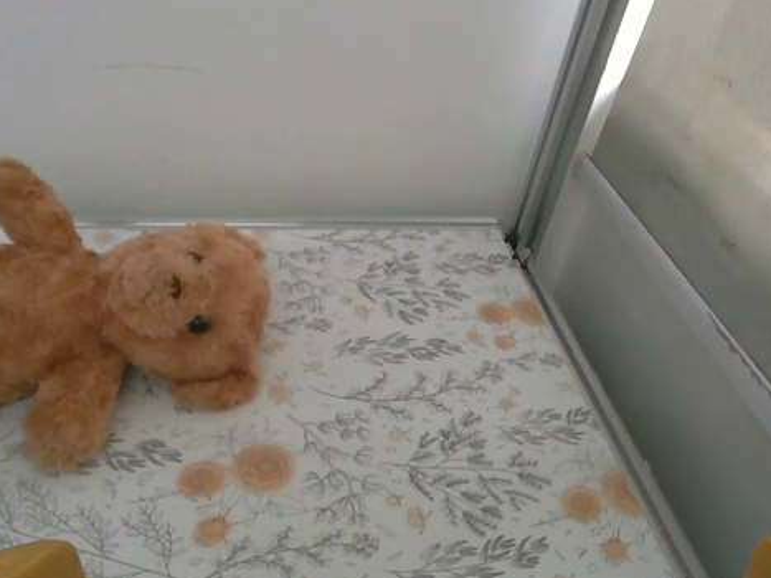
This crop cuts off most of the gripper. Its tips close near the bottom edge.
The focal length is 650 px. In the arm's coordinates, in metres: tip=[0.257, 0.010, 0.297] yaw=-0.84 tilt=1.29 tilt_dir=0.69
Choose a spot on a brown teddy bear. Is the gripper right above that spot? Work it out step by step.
Brown teddy bear: at (40, 317)
Spot straight below the gripper: below the picture
Offset right in the picture ~ -0.209 m
Offset up in the picture ~ 0.264 m
Picture right, in the arm's axes = (cos(yaw), sin(yaw)) = (cos(-0.84), sin(-0.84)) = (0.667, -0.745)
Picture up, in the arm's axes = (-sin(yaw), cos(yaw)) = (0.745, 0.667)
Move = offset right * picture right + offset up * picture up = -0.209 * (0.667, -0.745) + 0.264 * (0.745, 0.667) = (0.057, 0.332) m
Goal = tip + move = (0.257, 0.010) + (0.057, 0.332) = (0.314, 0.342) m
Distance to move = sqrt(0.057**2 + 0.332**2) = 0.337 m
Lined up (within 0.02 m)? 0.337 >= 0.02, so no
